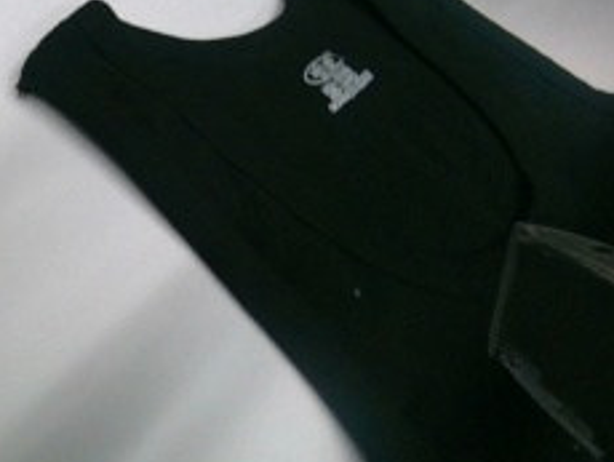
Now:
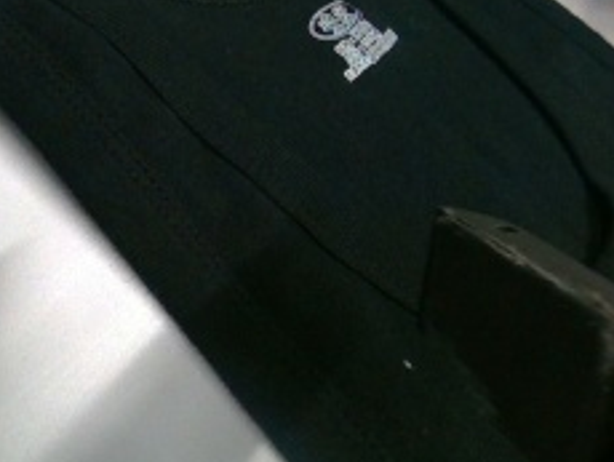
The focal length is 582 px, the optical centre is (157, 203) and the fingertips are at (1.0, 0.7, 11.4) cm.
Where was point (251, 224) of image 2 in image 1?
[257, 209]
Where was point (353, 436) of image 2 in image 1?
[315, 330]
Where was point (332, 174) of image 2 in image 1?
[315, 177]
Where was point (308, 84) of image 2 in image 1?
[301, 117]
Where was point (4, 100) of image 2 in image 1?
[103, 142]
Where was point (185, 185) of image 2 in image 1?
[214, 187]
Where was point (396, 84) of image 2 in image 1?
[369, 111]
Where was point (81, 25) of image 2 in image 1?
[148, 92]
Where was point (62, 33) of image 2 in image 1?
[137, 98]
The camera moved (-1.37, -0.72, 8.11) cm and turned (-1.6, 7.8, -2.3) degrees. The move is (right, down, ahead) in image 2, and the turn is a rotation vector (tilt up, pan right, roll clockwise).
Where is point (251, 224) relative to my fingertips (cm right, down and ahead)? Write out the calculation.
In image 1: (257, 209)
Lens distortion: small
Without the rotation = (257, 209) rotated by (1.6, -7.8, 2.3) degrees = (177, 195)
Disparity in x = 177 - 251 = -74 px
Pixels from centre = 177 - 157 = 20 px
Depth = (focal length * move right - pixels from centre * move ahead) / disparity = (582 * (-1.37) - 20 * 8.11) / (-74) = (-797.34 - 162.2) / (-74) = -959.54 / (-74) = 13.0 cm
Right of the camera = (x - centre x) * depth / focal length = (251 - 157) * 13.0 / 582 = 2.1 cm
Down from the camera = (y - centre y) * depth / focal length = (224 - 203) * 13.0 / 582 = 0.5 cm
From the fingertips = (right, down, depth) - fingertips = (2.1, 0.5, 13.0) - (1.0, 0.7, 11.4) = (1.1, -0.2, 1.6) cm
Between the fingers? no
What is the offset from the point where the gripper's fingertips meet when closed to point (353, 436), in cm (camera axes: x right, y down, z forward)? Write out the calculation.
In image 1: (315, 330)
Lens distortion: small
Without the rotation = (315, 330) rotated by (1.6, -7.8, 2.3) degrees = (227, 314)
Disparity in x = 227 - 353 = -126 px
Pixels from centre = 227 - 157 = 70 px
Depth = (focal length * move right - pixels from centre * move ahead) / disparity = (582 * (-1.37) - 70 * 8.11) / (-126) = (-797.34 - 567.7) / (-126) = -1365.04 / (-126) = 10.8 cm
Right of the camera = (x - centre x) * depth / focal length = (353 - 157) * 10.8 / 582 = 3.6 cm
Down from the camera = (y - centre y) * depth / focal length = (436 - 203) * 10.8 / 582 = 4.3 cm
From the fingertips = (right, down, depth) - fingertips = (3.6, 4.3, 10.8) - (1.0, 0.7, 11.4) = (2.6, 3.6, -0.6) cm
Between the fingers? no
